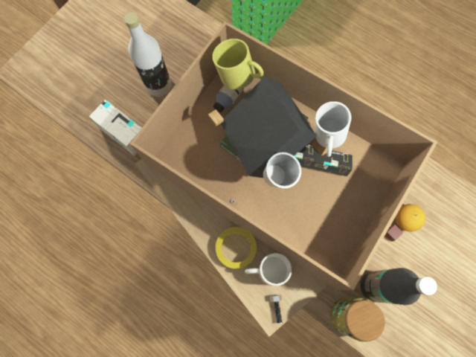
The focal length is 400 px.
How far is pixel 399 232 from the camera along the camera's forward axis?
1.020 metres

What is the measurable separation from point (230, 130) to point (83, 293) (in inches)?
52.39

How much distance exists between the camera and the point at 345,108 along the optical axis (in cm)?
91.3

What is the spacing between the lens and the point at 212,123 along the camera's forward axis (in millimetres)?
1133

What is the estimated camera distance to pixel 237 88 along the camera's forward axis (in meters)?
1.025

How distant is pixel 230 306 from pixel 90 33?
131.0 centimetres

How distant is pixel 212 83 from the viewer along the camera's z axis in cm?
116.6

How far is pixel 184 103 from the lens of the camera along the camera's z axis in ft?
3.549

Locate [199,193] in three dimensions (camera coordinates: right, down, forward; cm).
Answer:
(-9.2, 3.5, 96.0)

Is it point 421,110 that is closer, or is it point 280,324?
point 280,324

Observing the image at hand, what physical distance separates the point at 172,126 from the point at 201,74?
0.527 feet

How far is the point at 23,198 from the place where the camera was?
2.037 metres

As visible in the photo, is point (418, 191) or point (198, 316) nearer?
point (418, 191)

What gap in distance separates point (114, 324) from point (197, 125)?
120.9 cm

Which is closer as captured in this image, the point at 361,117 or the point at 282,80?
the point at 361,117

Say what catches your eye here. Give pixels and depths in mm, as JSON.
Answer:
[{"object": "jar", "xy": [358, 318], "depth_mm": 851}]

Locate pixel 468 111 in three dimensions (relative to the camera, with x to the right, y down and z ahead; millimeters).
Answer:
(1234, -356, 2137)

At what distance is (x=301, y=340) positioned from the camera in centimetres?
184.6
